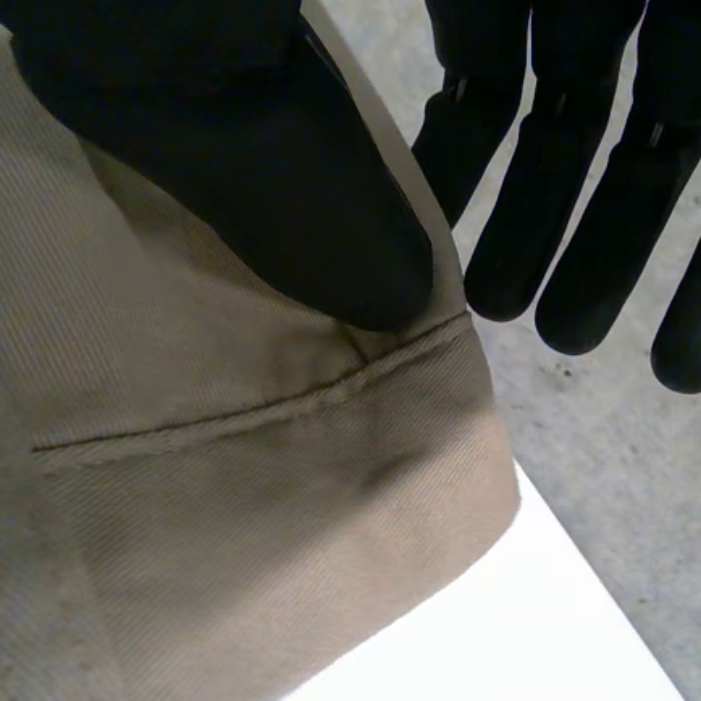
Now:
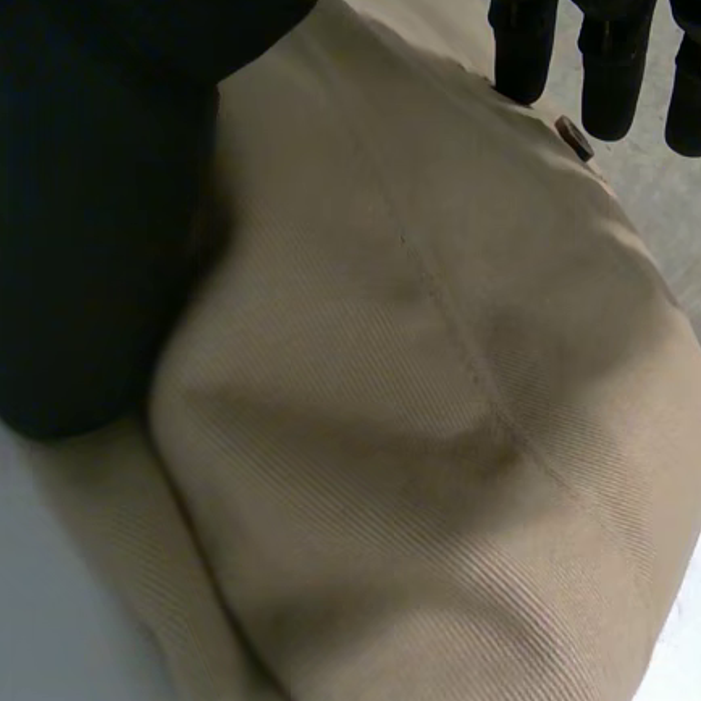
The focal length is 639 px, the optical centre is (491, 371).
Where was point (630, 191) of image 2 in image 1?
[367, 45]
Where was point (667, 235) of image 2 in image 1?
[403, 108]
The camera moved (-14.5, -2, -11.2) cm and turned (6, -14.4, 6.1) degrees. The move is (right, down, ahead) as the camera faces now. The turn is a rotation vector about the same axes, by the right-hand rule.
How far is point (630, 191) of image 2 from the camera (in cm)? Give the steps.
Match in image 1: (367, 45)
Lens distortion: small
With the camera's turn undone = (367, 45) rotated by (-6, 14.4, -6.1) degrees = (503, 137)
Shift in x = 503 - 630 = -127 px
Pixels from centre = 503 - 491 = 12 px
Depth = (focal length * move right - pixels from centre * move ahead) / shift = (639 * (-14.5) - 12 * (-11.2)) / (-127) = (-9265.5 - (-134.4)) / (-127) = -9131.1 / (-127) = 71.9 cm
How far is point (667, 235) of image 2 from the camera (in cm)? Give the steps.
Match in image 1: (403, 108)
Lens distortion: small
With the camera's turn undone = (403, 108) rotated by (-6, 14.4, -6.1) degrees = (542, 187)
Shift in x = 542 - 667 = -125 px
Pixels from centre = 542 - 491 = 51 px
Depth = (focal length * move right - pixels from centre * move ahead) / shift = (639 * (-14.5) - 51 * (-11.2)) / (-125) = (-9265.5 - (-571.2)) / (-125) = -8694.3 / (-125) = 69.6 cm
